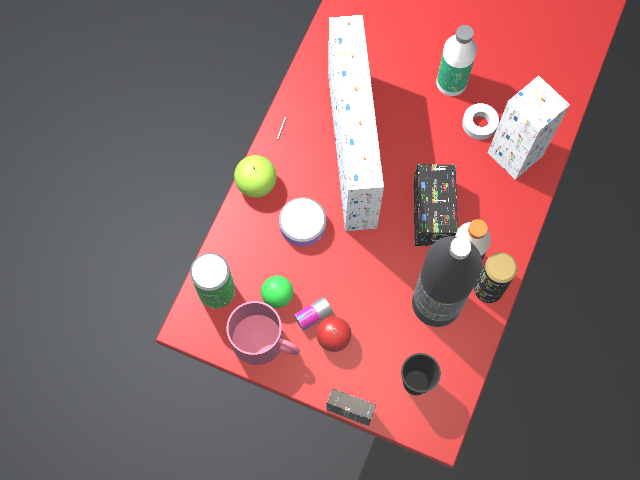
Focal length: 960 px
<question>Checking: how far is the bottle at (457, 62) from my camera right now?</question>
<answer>1.72 m.</answer>
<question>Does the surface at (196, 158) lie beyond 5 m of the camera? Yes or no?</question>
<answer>No.</answer>
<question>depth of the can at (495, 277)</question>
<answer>1.58 m.</answer>
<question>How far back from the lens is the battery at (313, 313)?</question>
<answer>1.67 m.</answer>
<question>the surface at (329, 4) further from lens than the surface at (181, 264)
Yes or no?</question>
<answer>No.</answer>
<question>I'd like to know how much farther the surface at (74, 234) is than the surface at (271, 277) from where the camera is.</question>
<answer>1.01 m.</answer>
